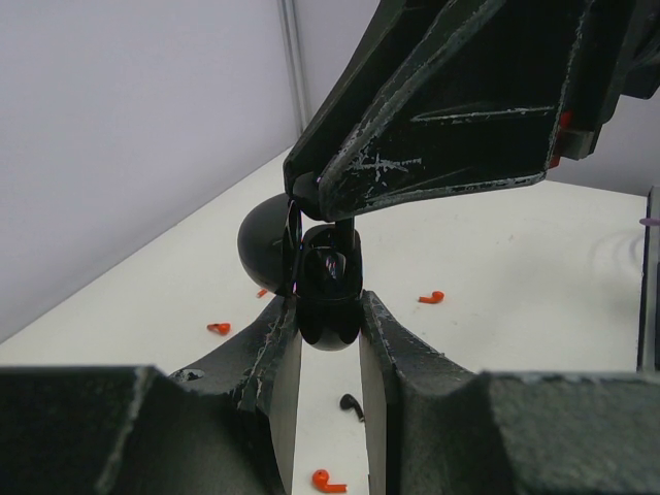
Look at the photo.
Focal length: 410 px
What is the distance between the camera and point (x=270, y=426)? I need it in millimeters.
Point (x=270, y=426) sits about 77 millimeters away.
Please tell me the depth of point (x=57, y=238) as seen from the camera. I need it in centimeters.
Maybe 58.5 centimeters.
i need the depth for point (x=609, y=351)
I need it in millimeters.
Maybe 438 millimeters.
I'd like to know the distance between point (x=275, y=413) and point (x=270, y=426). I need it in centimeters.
They're about 0.8 centimeters apart.
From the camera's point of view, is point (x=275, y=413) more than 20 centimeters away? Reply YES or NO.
NO
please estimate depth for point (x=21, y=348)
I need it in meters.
0.528 meters from the camera.
